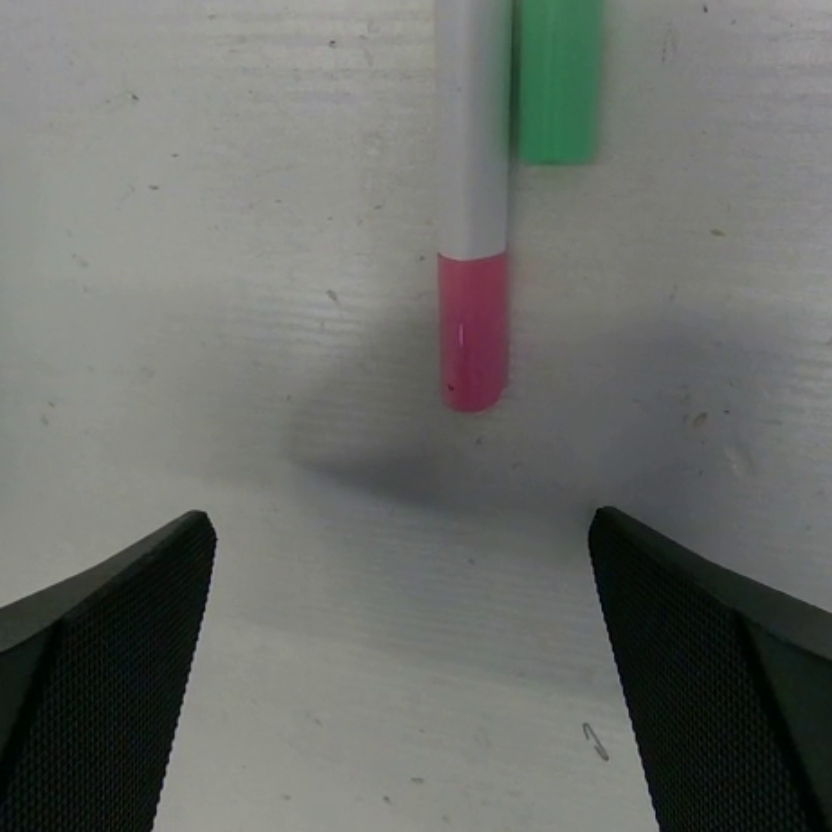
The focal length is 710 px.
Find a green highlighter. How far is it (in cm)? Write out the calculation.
Location: (560, 49)
Endpoints: (521, 74), (600, 74)
Size in pixels = 600 - 521 = 79 px
Physical size ≈ 1.3 cm
Distance from the camera = focal length · physical size / size in pixels = 710 · 1.3 / 79 = 11.7 cm
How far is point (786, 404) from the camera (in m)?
0.13
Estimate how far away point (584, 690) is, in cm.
17.0
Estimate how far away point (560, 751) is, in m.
0.18
